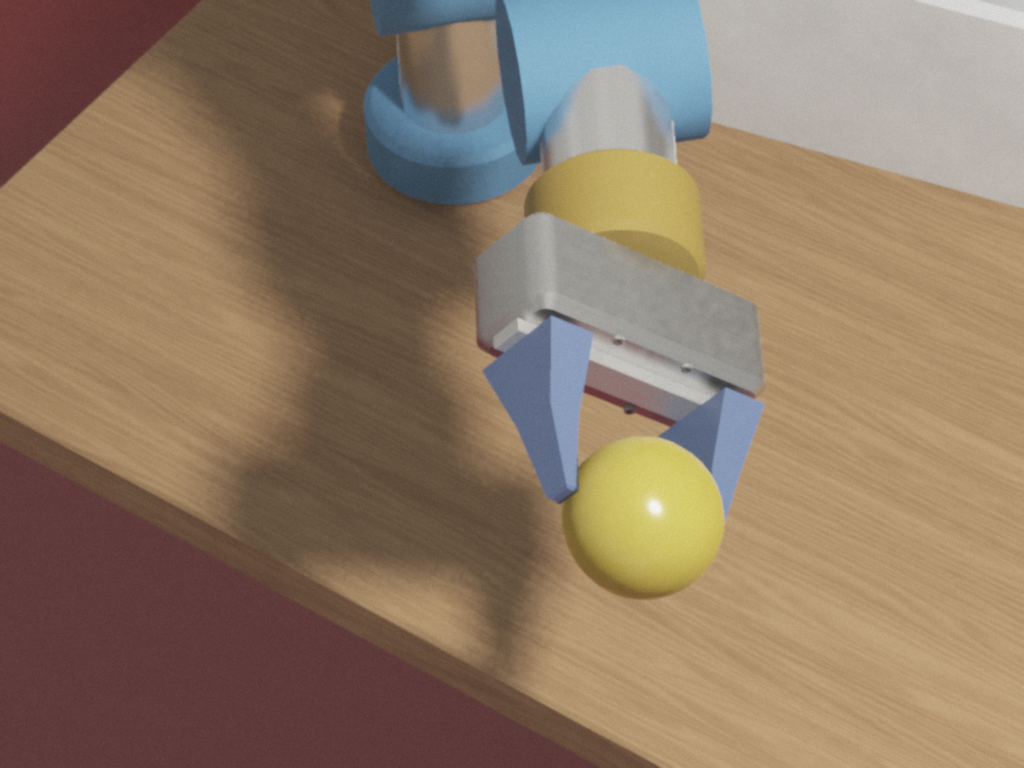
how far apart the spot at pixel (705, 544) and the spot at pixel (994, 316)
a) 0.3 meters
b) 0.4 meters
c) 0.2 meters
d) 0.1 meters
b) 0.4 meters
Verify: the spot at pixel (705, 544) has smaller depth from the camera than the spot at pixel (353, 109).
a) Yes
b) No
a) Yes
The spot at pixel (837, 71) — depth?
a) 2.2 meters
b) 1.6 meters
b) 1.6 meters
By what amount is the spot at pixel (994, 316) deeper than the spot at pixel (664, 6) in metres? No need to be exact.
0.3 meters
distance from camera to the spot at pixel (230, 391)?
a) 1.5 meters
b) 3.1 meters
a) 1.5 meters
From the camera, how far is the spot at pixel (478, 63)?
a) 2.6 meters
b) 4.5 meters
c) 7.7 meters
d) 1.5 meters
d) 1.5 meters
